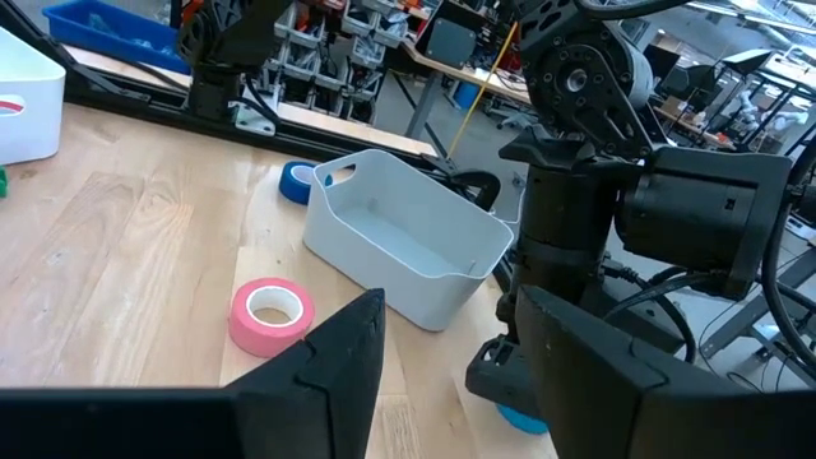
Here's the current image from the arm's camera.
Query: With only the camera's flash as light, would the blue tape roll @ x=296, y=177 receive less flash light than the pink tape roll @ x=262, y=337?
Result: yes
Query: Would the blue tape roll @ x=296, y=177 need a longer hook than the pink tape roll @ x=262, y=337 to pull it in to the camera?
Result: yes
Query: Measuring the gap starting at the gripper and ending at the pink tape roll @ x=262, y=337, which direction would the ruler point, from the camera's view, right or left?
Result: left
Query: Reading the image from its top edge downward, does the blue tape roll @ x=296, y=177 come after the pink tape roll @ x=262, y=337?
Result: no
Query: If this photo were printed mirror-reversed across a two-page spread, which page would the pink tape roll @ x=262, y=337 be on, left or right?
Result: right
